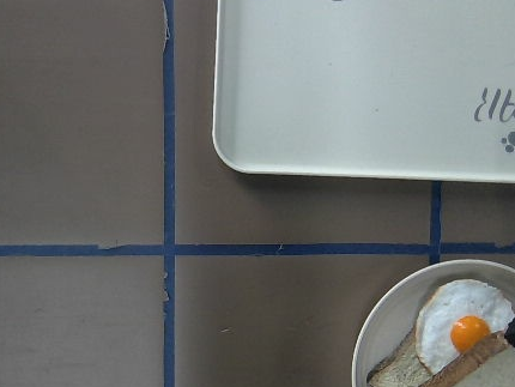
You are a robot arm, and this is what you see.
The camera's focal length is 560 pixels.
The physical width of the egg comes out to five centimetres.
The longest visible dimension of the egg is nine centimetres.
